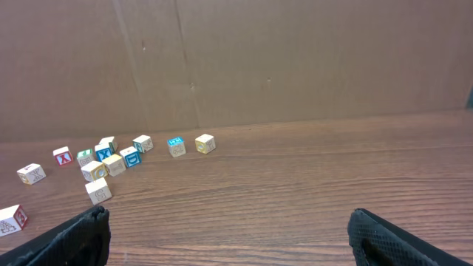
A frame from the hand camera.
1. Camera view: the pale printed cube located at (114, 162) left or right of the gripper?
left
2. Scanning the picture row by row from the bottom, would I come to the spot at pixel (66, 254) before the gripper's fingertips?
Yes.
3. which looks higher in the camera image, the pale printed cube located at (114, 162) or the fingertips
The pale printed cube located at (114, 162).
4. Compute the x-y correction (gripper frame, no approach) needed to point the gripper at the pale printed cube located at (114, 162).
Left by 9.5 in, down by 7.1 in.
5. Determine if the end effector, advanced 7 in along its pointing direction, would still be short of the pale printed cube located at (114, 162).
Yes.
